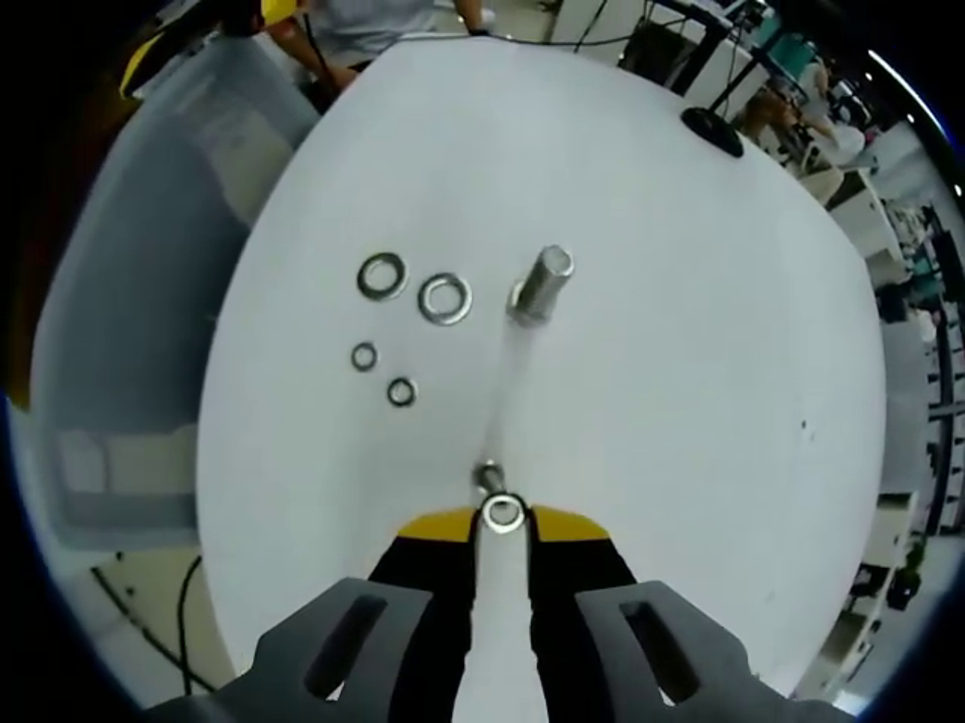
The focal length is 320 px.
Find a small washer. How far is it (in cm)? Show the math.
Pixel: (433, 315)
Edges: (418, 298), (471, 298)
Span in pixels = 471 - 418 = 53 px
Actual span ~ 3.5 cm
Depth = focal length * actual span / span in pixels = 320 * 3.5 / 53 = 21.1 cm
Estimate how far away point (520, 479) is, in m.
0.193
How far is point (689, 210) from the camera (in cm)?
24.6
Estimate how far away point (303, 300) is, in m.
0.193
